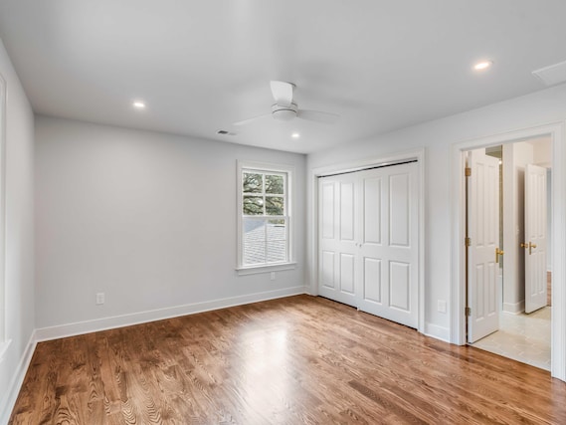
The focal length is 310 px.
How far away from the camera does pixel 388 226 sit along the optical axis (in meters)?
4.10

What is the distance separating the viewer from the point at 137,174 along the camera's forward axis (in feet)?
12.5

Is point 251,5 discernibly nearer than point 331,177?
Yes

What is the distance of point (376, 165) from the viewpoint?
425 cm

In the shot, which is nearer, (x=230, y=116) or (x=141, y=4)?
(x=141, y=4)

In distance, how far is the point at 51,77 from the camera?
2.39 meters

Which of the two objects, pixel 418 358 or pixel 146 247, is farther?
pixel 146 247

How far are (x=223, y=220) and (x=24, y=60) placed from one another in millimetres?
2828

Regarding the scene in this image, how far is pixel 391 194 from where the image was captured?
407 centimetres

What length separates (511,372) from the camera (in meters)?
2.74

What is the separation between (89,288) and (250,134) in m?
2.72

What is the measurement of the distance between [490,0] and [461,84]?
1.06m

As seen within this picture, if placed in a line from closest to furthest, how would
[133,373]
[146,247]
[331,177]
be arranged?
[133,373] → [146,247] → [331,177]

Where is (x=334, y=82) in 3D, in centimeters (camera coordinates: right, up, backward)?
(42, 108, -255)

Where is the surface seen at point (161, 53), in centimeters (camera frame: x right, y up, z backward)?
(-83, 109, -206)

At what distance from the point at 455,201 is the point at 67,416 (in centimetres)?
388

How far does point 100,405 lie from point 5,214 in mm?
1487

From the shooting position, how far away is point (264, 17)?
172cm

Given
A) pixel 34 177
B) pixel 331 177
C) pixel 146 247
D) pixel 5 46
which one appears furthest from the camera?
pixel 331 177

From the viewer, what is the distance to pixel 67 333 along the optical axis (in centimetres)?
335

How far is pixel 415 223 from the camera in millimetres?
3777

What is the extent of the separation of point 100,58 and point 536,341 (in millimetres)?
4853

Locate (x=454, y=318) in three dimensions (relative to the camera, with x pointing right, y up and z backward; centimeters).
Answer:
(183, -113, -336)
